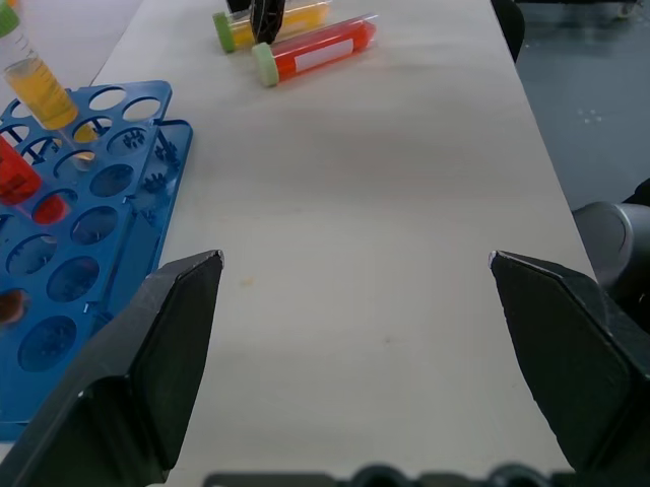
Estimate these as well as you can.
So is the point at (119, 400) further from the camera than 130 millimetres, would you say? Return a boolean. false
How far away does the rack at (80, 202) sit from the point where this was shot in mm? 234 millimetres
Tell me the distance from the viewpoint to the point at (150, 301). Answer in mm. 70 millimetres
Tell me the distance between the camera and the point at (152, 261). Answer in mm. 247 millimetres
Next, the distance between the rack at (80, 202) and the point at (152, 261). Answer in mm. 53 millimetres
